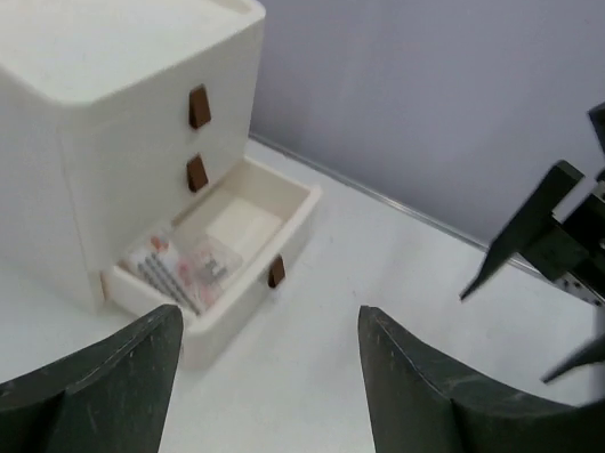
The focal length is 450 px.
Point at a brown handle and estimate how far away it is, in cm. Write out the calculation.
Location: (199, 113)
Opposite edges: (200, 86), (200, 127)
Apparent size = 127 - 86 = 41 px
True size ≈ 3.9 cm
Depth = focal length · true size / apparent size = 450 · 3.9 / 41 = 42.8 cm
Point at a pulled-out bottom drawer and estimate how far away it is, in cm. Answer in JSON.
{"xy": [258, 210], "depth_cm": 61.6}
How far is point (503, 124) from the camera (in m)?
0.62
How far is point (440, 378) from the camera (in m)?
0.09
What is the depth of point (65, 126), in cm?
31.9
